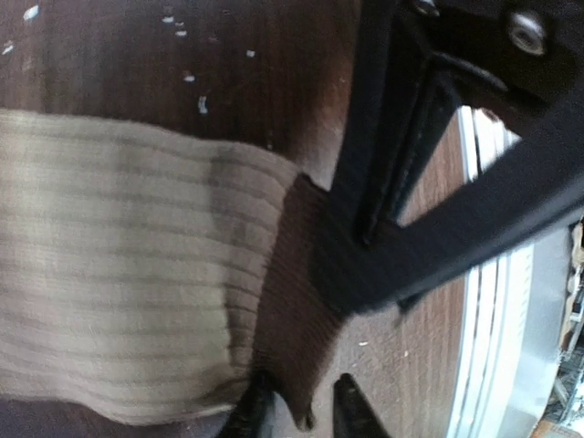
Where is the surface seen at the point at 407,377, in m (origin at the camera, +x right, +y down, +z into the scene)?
(0.056, 0.077, 0.139)

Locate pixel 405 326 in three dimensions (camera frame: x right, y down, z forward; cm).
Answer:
(4.9, 4.6, 13.3)

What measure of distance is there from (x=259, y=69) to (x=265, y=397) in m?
0.100

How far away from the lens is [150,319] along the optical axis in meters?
0.071

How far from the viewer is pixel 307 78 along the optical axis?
0.095 meters

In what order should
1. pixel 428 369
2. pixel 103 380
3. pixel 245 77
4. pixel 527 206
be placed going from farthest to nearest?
pixel 428 369 → pixel 245 77 → pixel 103 380 → pixel 527 206

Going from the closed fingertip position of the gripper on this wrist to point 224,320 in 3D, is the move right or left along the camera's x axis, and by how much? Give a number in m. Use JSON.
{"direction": "left", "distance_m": 0.023}

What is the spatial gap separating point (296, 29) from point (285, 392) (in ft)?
0.393

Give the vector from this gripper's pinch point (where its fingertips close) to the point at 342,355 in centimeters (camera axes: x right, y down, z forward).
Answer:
(1.6, -0.3, 2.0)

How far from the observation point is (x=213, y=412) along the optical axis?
0.278 ft

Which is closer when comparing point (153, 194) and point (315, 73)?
point (153, 194)

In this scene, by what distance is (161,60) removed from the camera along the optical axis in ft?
0.231

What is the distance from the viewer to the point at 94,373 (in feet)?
0.201

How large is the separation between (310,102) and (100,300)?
3.39 inches

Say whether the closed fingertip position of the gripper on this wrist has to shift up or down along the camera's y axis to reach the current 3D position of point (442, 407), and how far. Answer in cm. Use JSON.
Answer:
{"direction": "down", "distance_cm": 6.8}

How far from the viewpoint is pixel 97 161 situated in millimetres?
62

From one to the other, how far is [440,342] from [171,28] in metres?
0.187

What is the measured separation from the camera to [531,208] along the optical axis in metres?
0.033

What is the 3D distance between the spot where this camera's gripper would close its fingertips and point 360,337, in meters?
0.035

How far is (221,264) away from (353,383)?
0.052 metres

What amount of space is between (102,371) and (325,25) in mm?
133

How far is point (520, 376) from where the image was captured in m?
0.268

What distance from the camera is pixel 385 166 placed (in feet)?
0.212

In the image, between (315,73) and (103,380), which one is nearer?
(103,380)

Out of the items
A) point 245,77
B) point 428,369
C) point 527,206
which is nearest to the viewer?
point 527,206

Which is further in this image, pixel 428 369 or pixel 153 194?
pixel 428 369

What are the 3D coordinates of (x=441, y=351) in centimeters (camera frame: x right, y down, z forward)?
(8.2, 7.1, 15.5)
